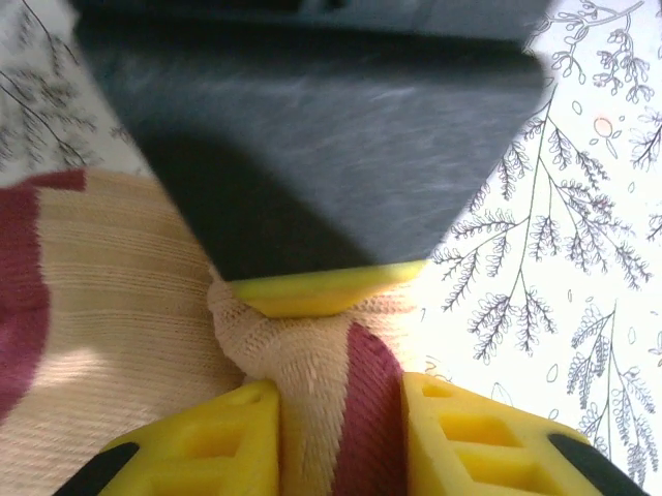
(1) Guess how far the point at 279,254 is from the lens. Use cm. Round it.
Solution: ~6 centimeters
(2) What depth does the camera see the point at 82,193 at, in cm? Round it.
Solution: ~11 centimeters
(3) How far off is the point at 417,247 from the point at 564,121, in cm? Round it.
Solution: ~14 centimeters
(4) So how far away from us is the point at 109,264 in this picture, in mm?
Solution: ~102 millimeters
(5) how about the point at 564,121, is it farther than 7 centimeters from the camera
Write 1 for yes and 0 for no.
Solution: 1
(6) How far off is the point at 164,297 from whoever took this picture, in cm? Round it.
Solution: ~11 centimeters
